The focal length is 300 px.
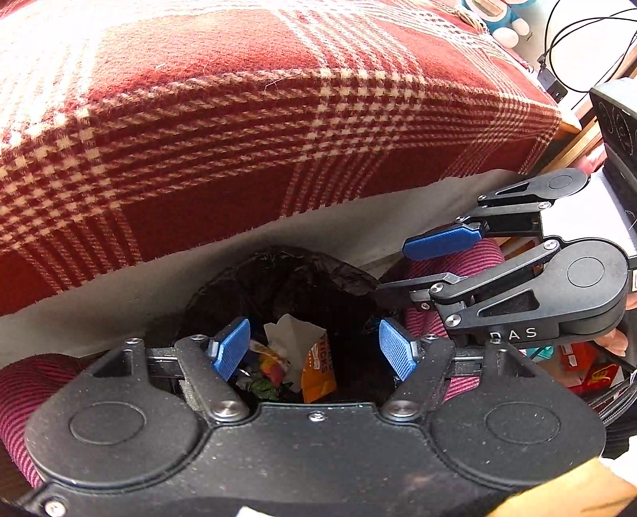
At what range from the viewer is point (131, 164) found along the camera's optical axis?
12.8 cm

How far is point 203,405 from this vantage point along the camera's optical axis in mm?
60

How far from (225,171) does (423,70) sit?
0.157 meters

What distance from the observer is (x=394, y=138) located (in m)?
0.221

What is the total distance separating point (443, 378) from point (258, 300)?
1.275ft

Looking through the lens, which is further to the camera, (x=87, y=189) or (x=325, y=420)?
(x=87, y=189)

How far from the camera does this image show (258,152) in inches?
6.82

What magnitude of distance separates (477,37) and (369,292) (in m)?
0.435

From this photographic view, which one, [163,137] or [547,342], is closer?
[547,342]

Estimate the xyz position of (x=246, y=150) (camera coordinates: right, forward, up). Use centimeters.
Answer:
(-4.2, 16.6, 5.9)

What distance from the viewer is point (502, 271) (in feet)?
0.388

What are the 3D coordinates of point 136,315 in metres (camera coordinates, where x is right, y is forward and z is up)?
(-0.305, 0.429, -0.110)

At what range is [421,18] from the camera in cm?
26.7

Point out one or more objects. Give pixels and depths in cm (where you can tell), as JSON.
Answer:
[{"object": "crumpled white tissue", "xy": [293, 334], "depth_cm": 52.4}, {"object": "red plaid blanket", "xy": [239, 119], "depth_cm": 14.2}, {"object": "orange snack wrapper", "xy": [319, 370], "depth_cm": 42.8}, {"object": "black bag", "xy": [287, 258], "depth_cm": 37.6}, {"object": "charger", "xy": [553, 83]}]

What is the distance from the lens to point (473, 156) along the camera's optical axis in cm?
31.5

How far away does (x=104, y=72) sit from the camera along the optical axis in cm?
9.8

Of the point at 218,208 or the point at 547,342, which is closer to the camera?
the point at 547,342

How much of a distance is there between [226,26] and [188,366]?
0.182 metres
